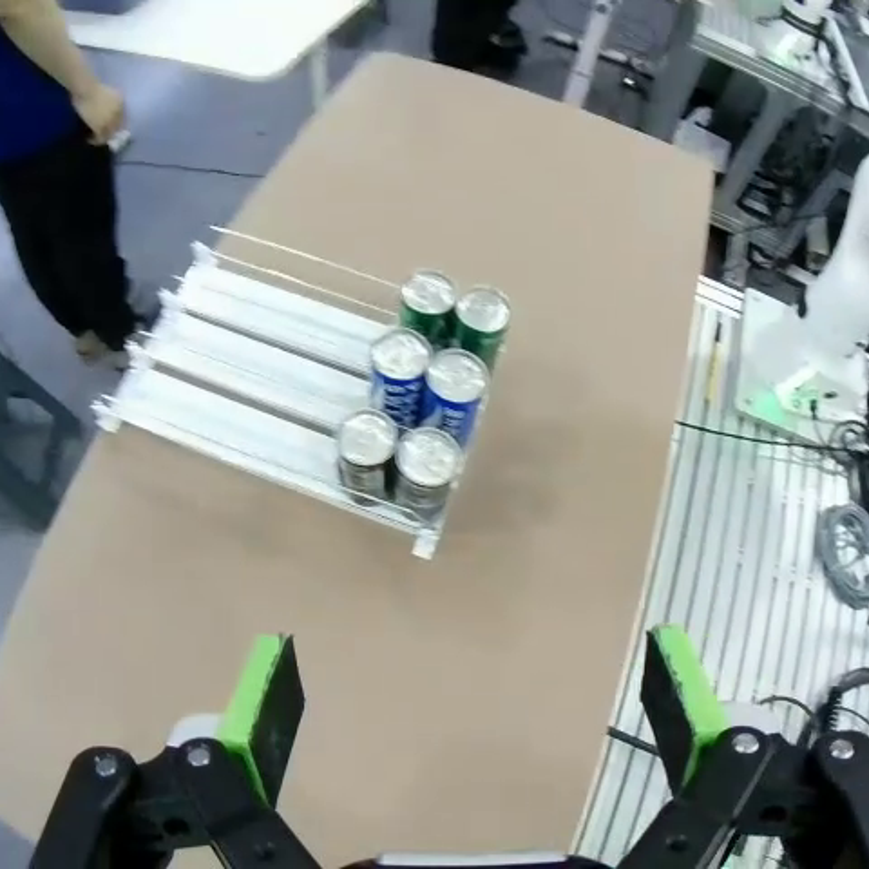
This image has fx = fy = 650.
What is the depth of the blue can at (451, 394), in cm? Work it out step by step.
Physical span ~ 5.1 cm
Endpoints: (426, 386), (481, 404)
Apparent span = sqrt((481 - 426)**2 + (404 - 386)**2) = 58 px
Depth = focal length * physical span / apparent span = 650 * 5.1 / 58 = 57.2 cm
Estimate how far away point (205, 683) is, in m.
0.547
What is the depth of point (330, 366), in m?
0.691
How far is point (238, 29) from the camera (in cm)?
94.8
